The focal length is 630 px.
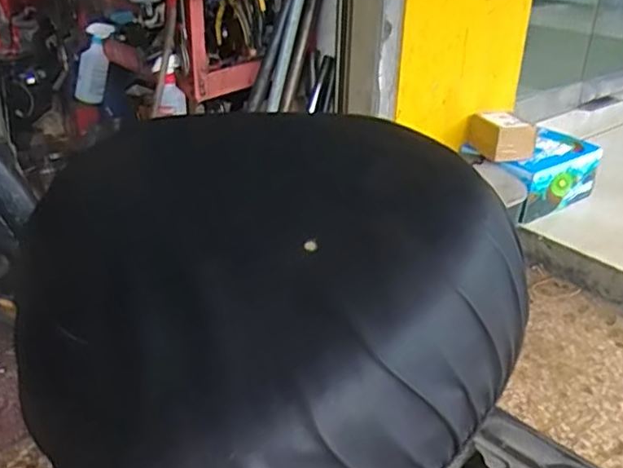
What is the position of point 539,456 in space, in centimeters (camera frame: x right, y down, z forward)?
(12.7, 12.4, 35.1)

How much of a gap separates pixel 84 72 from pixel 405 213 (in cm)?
161.1

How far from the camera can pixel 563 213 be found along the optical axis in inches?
60.94

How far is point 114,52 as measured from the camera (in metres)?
1.583

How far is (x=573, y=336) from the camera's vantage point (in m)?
1.278

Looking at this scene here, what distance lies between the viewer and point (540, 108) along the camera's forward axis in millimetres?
2114

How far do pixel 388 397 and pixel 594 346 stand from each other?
1.172 metres

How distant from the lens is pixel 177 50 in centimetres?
135.5

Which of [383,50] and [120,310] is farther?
[383,50]

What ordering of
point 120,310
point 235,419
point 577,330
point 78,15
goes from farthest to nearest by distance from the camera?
point 78,15
point 577,330
point 120,310
point 235,419

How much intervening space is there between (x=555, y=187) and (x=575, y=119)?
37.39 inches

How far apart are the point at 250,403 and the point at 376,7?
1252 millimetres

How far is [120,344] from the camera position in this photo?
25.2cm

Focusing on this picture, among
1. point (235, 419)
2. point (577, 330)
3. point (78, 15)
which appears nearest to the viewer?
point (235, 419)

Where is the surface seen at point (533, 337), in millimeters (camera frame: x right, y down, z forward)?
(449, 209, 1278)

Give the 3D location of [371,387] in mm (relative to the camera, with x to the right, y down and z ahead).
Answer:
(21, 54, 220)

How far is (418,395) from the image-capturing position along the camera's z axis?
0.227 metres

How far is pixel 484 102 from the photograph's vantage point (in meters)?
1.576

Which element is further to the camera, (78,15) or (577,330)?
(78,15)

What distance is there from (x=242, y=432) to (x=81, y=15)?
1759 millimetres

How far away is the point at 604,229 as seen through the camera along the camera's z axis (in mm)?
1484

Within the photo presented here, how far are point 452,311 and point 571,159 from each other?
1437mm
